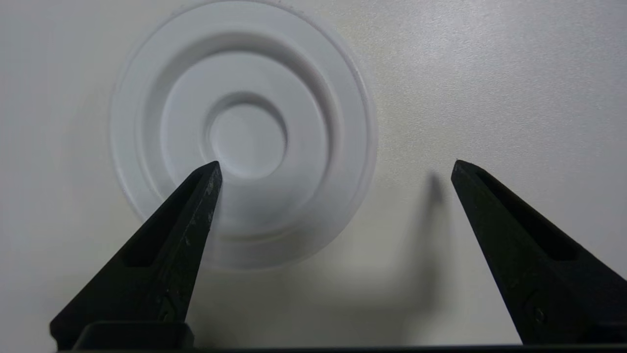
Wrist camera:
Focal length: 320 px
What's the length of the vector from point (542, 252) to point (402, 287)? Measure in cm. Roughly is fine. 8 cm
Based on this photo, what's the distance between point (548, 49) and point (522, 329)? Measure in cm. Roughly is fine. 11 cm
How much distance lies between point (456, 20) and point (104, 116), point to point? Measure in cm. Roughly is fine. 17 cm
